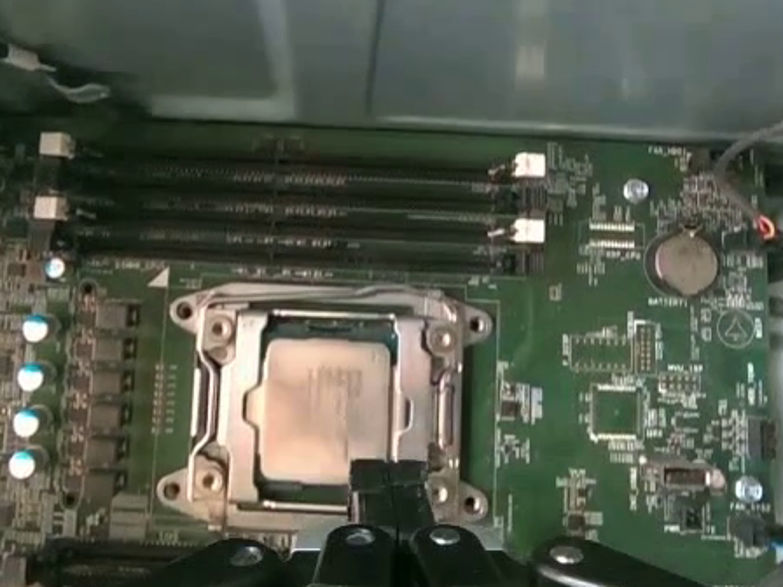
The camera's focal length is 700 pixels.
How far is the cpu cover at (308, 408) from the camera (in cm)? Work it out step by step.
Physical size ≈ 8.3 cm
Edges: (193, 405), (460, 412)
Apparent size = √((460 - 193)² + (412 - 405)²) = 267 px
Depth = focal length × physical size / apparent size = 700 × 8.3 / 267 = 21.8 cm
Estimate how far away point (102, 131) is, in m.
0.230
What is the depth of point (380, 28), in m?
0.158
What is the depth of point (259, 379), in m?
0.214
